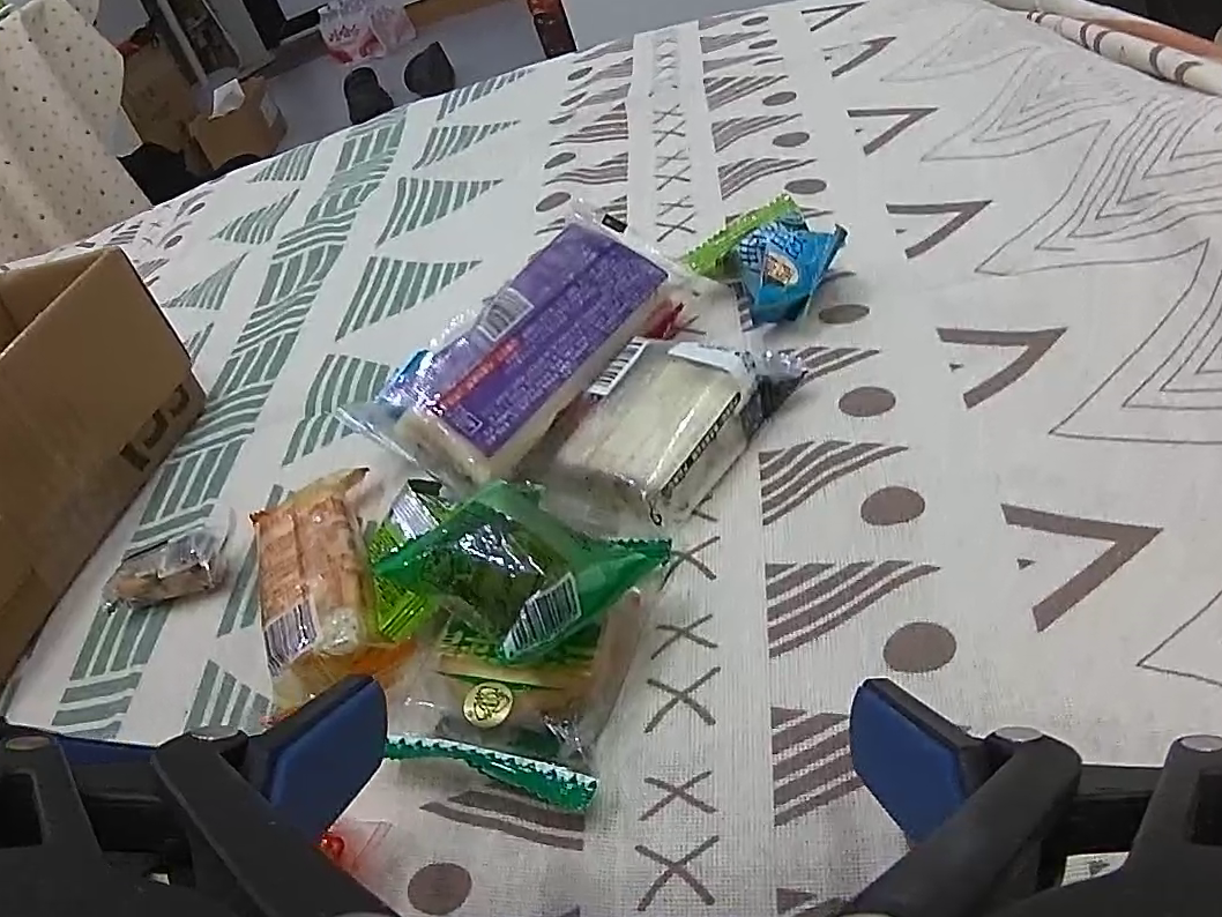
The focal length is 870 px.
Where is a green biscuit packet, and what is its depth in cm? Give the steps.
Pixel: (519, 575)
Endpoints: (476, 493), (575, 632)
Apparent size = sqrt((575 - 476)**2 + (632 - 493)**2) = 171 px
Physical size ~ 4.2 cm
Distance from the camera = focal length * physical size / apparent size = 870 * 4.2 / 171 = 21.4 cm
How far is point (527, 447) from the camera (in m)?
0.268
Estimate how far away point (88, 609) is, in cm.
31.8
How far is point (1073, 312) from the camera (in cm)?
25.8
